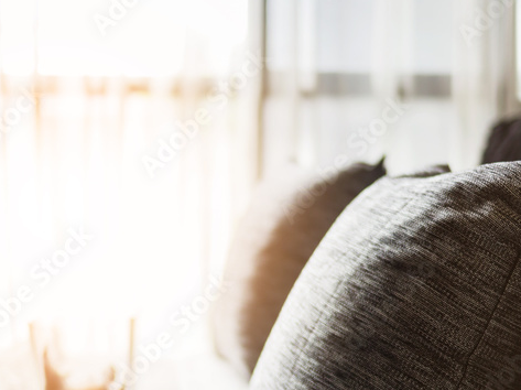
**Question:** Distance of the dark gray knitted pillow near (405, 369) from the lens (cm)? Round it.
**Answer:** 107 centimetres

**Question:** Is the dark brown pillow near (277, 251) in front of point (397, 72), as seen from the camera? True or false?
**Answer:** true

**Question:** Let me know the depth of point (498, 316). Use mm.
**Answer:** 1056 millimetres

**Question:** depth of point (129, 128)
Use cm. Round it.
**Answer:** 259 centimetres

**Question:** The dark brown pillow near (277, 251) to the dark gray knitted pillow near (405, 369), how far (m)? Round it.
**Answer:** 0.72 metres

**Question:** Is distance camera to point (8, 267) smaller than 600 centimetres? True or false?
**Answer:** true

